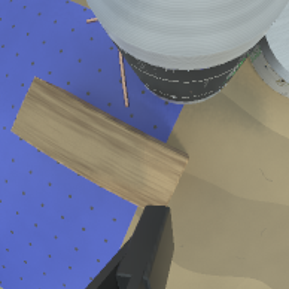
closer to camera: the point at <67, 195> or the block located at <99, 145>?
The block located at <99, 145>
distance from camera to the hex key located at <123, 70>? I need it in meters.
0.190 metres
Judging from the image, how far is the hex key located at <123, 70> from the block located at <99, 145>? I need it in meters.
0.064 metres
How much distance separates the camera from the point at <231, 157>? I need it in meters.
0.184 metres
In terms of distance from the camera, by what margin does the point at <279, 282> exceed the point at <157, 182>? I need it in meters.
0.038 metres
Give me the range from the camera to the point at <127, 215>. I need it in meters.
0.194 metres
